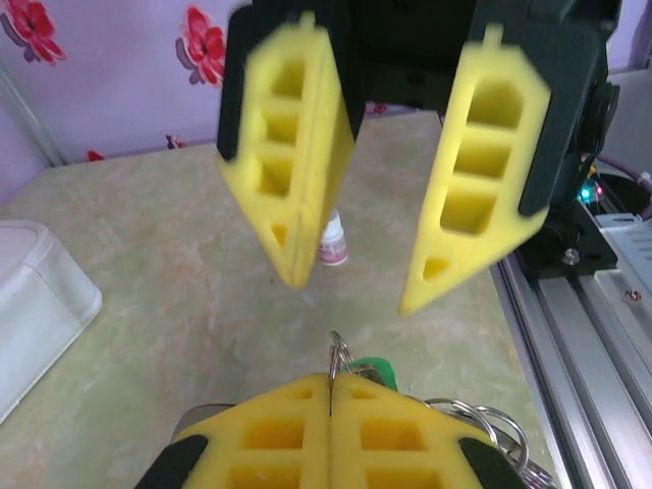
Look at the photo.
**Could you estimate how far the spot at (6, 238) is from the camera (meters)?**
0.359 m from the camera.

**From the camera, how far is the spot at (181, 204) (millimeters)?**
That's 536 mm.

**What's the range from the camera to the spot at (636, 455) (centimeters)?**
Roughly 22.2 cm.

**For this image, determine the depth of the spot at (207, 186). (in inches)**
It's roughly 22.0 in from the lens.

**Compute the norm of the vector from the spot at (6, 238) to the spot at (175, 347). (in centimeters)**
Approximately 18.6 cm.

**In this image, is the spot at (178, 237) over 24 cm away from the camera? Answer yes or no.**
Yes.

